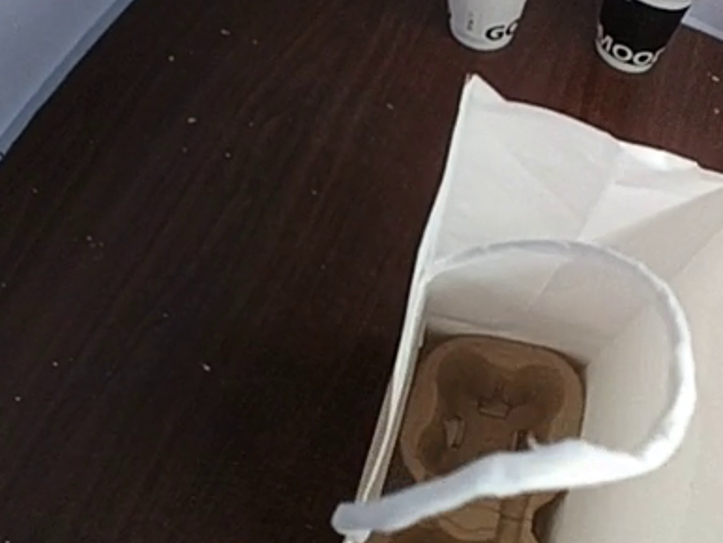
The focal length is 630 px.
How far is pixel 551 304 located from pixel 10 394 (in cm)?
38.8

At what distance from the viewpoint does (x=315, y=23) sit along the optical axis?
575 mm

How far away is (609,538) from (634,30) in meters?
0.432

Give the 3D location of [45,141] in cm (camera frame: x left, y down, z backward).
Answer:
(29.2, -12.0, -52.5)

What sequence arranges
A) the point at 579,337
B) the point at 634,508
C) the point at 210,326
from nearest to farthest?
the point at 634,508, the point at 579,337, the point at 210,326

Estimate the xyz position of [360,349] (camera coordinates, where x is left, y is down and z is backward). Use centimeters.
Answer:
(0.1, 5.4, -43.5)

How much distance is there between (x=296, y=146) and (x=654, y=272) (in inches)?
13.15

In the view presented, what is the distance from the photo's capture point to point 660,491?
220 millimetres

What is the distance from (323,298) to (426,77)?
0.228 metres

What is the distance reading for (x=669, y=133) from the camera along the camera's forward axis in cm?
51.2

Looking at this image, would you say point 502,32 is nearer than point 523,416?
No

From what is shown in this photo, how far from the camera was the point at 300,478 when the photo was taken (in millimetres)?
397

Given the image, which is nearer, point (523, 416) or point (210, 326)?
point (523, 416)

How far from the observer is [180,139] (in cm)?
51.8

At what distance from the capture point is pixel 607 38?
528mm

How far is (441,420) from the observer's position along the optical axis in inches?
15.16

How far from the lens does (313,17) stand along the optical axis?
578 mm

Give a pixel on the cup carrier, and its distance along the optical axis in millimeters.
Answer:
[472, 532], 333 millimeters
